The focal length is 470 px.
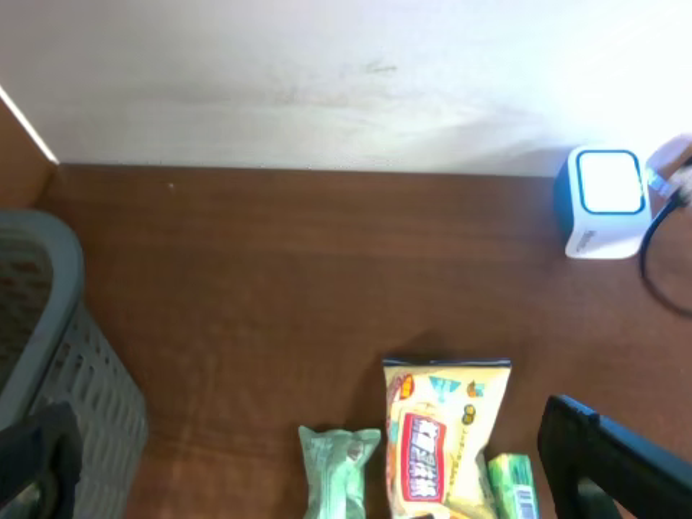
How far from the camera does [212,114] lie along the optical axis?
2.146 feet

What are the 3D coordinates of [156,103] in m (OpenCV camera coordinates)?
(-0.269, -0.221, 0.643)

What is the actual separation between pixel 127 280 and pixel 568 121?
622 mm

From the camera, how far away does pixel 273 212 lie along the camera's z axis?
0.678 meters

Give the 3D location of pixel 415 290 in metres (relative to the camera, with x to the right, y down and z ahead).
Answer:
(0.087, 0.039, 0.603)

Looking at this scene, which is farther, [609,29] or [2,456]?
[609,29]

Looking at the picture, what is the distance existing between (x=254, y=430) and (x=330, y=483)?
0.382 feet

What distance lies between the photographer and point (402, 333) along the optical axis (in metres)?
0.569

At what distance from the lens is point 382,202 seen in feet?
2.248

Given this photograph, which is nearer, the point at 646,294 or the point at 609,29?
the point at 609,29

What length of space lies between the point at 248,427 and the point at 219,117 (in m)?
0.422

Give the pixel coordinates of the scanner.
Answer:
(606, 202)

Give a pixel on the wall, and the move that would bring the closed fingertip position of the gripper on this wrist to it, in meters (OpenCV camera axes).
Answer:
(283, 87), offset (-0.076, -0.260, 0.516)

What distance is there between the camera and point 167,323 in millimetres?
579

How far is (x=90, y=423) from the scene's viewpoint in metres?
0.346

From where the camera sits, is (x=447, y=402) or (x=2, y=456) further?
(x=447, y=402)

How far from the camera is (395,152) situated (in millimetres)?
692

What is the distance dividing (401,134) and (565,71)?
21.1 cm

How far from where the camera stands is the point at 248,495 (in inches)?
18.45

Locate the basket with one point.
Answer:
(23, 332)
